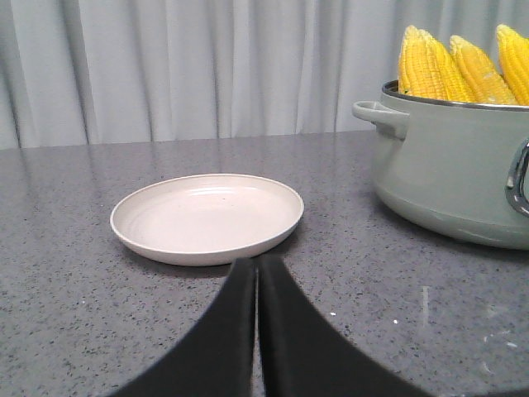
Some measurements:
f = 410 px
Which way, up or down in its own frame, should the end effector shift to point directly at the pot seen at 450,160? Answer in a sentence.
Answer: In the gripper frame, pointing straight at the pot seen at 450,160 requires the gripper to move down.
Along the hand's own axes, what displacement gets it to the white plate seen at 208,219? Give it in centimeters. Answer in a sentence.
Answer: The fingertips will meet the white plate seen at 208,219 after a gripper-frame move of 4.6 cm left, 13.2 cm down and 30.2 cm forward.
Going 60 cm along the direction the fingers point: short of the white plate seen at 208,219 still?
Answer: no
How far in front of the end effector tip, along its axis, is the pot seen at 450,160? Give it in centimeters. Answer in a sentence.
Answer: Projected onto the approach axis, the distance from the fingertips to the pot seen at 450,160 comes to 23.7 cm.
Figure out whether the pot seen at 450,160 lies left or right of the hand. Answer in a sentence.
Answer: The pot seen at 450,160 lies to the gripper's right.
